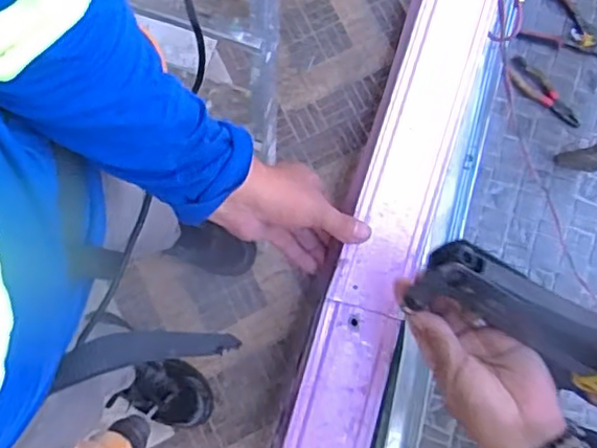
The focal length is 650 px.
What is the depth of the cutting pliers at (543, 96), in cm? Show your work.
Edge pixels: (509, 59), (577, 127)
Actual size across the view ≈ 21.0 cm
Size in pixels = √((577 − 509)² + (127 − 59)²) = 96 px
Depth = focal length × actual size ÷ size in pixels = 650 × 21.0 ÷ 96 = 142.2 cm
